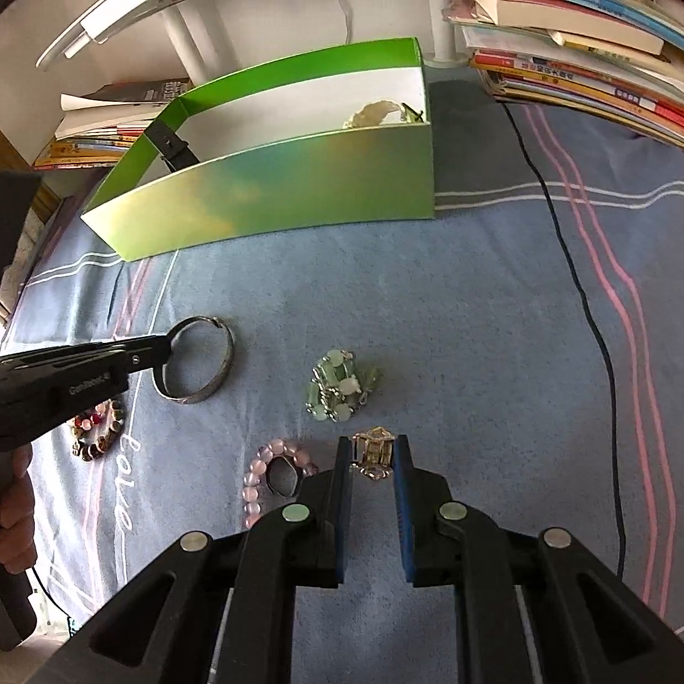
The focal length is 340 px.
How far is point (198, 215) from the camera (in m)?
0.201
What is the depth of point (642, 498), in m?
0.122
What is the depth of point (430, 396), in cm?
16.3
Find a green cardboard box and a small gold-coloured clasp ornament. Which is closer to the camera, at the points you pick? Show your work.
Green cardboard box: at (292, 189), depth ≈ 18.4 cm
Small gold-coloured clasp ornament: at (375, 453), depth ≈ 12.9 cm
Depths: 12.9 < 18.4
Answer: small gold-coloured clasp ornament
